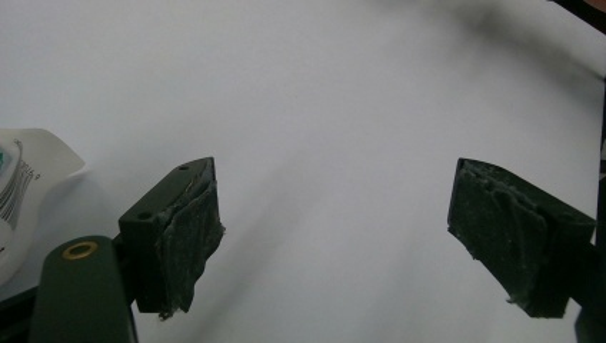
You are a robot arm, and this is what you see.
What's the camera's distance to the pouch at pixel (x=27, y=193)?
About 12.3 centimeters.
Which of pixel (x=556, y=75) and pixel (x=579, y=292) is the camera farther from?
Pixel (x=556, y=75).
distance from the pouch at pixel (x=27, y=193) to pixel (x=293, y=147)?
About 12.2 centimeters.
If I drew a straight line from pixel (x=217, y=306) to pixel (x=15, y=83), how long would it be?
About 15.1 centimeters.
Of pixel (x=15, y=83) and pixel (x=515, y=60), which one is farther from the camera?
Pixel (x=515, y=60).
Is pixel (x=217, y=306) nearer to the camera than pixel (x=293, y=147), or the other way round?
Pixel (x=217, y=306).
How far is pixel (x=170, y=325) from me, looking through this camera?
About 12.6 centimeters.
